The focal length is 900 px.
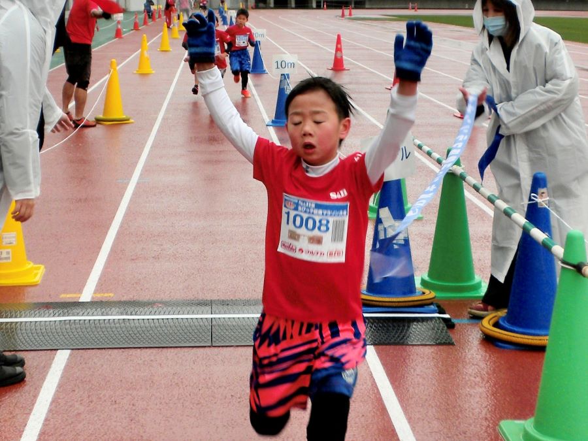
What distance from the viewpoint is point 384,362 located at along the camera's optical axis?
5.74 m

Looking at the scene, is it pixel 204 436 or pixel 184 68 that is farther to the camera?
pixel 184 68

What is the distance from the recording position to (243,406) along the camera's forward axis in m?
5.06

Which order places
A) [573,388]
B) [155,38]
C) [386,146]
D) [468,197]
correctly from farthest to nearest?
[155,38] → [468,197] → [573,388] → [386,146]

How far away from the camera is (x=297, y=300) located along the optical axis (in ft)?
12.1

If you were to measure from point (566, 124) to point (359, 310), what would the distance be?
2852 mm

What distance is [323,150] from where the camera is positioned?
358cm

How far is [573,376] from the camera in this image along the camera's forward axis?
14.0 ft

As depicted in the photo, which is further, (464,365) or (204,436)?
(464,365)

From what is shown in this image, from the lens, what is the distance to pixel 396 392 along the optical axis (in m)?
5.30

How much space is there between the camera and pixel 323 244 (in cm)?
368

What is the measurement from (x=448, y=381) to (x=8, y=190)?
2.79 meters

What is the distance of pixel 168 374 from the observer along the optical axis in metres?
5.49

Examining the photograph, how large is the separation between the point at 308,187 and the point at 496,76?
2.81 metres

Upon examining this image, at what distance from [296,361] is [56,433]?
1735mm

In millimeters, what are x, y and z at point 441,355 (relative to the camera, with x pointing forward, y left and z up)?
(5867, -960, -877)

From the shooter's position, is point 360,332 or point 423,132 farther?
point 423,132

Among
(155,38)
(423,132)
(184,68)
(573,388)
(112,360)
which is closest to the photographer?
(573,388)

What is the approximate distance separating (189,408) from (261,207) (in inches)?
209

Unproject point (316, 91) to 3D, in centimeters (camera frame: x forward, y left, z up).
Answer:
(360, -9, 52)

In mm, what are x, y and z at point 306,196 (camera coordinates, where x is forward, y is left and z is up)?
(3684, -52, 99)

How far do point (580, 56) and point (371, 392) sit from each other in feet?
92.5

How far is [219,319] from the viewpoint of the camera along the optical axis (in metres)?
6.41
